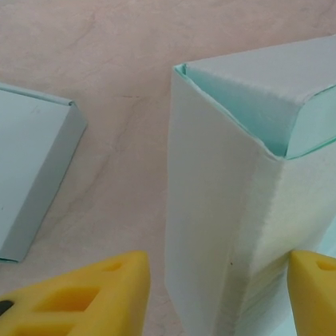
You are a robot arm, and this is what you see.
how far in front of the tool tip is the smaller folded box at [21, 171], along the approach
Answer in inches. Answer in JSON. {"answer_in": 6.7}
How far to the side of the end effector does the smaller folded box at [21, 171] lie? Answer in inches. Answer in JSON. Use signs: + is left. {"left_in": 6.8}
